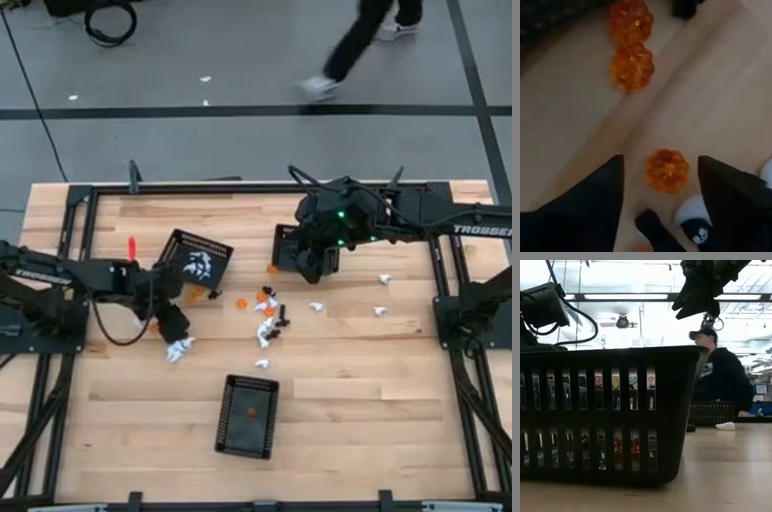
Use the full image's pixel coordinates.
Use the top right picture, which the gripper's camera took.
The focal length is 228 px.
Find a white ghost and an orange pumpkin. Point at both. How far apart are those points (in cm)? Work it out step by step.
White ghost: pixel (694, 209), depth ≈ 12.3 cm
Orange pumpkin: pixel (667, 170), depth ≈ 11.6 cm
Gap in the image plane ≈ 2.8 cm
Depth gap = 12.3 − 11.6 = 0.7 cm
Distance = √(gap in the image plane² + depth gap²) = √(2.8² + 0.7²) = 2.9 cm
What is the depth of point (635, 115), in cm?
12.3
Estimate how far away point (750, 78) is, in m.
0.14
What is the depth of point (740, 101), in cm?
13.7
